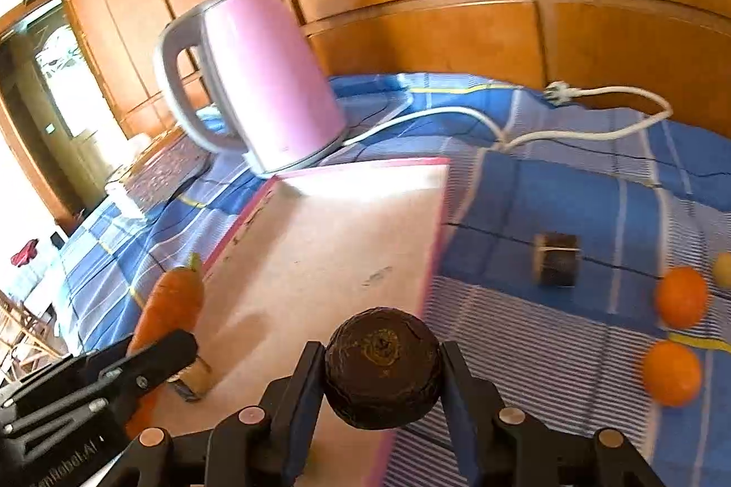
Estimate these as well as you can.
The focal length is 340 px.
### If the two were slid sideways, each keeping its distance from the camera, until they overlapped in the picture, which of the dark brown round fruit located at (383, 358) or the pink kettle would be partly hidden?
the pink kettle

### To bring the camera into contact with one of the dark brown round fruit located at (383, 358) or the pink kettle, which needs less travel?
the dark brown round fruit

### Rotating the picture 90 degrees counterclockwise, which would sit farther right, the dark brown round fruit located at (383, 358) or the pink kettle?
the dark brown round fruit

